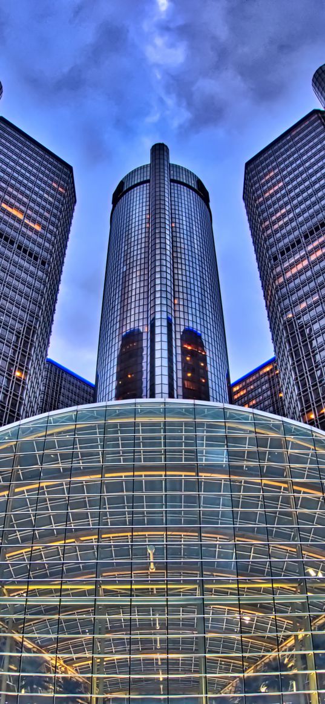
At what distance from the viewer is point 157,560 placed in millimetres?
26250

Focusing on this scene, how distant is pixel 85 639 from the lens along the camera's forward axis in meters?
28.3

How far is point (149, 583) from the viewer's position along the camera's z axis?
25.8 m

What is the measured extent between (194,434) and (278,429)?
530 cm

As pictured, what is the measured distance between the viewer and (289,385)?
79375 millimetres

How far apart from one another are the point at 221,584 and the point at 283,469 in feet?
25.6

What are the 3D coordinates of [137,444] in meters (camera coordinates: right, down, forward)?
(-1.50, 5.59, 30.95)

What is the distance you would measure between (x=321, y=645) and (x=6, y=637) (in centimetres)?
1482

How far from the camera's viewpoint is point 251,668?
2570 centimetres

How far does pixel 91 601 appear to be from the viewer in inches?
972

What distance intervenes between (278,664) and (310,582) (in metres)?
4.36

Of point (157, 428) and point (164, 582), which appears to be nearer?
point (164, 582)

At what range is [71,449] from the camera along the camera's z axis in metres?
30.9

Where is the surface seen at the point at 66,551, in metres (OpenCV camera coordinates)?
(-5.19, 10.78, 27.66)

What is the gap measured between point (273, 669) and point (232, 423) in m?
13.2

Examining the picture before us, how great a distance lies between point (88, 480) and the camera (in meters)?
29.4

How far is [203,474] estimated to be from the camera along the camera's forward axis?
29.5m

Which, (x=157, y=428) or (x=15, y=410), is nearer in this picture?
(x=157, y=428)

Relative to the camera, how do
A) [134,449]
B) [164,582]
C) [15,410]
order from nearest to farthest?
[164,582], [134,449], [15,410]

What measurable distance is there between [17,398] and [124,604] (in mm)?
48991

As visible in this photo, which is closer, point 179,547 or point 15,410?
point 179,547

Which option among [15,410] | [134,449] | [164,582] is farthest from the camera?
[15,410]

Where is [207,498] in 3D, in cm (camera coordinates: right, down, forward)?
(248, 810, 2833)
